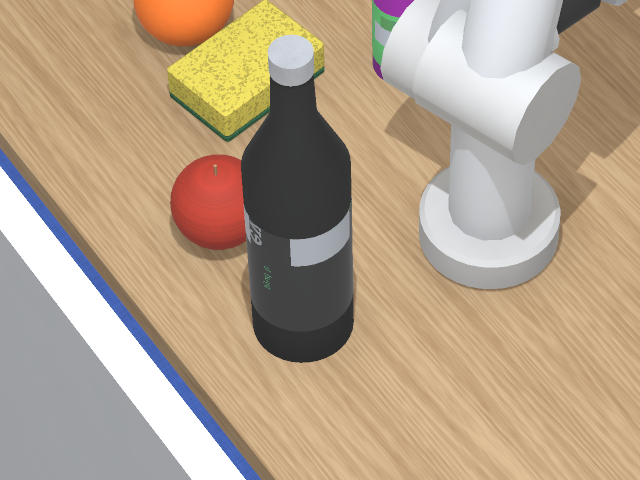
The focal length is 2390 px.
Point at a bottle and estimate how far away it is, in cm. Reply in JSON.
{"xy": [298, 216], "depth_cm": 163.1}
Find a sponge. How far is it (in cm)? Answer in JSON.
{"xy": [235, 71], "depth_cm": 190.1}
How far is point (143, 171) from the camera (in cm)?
188.5
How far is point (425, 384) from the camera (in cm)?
175.6
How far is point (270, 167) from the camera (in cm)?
161.4
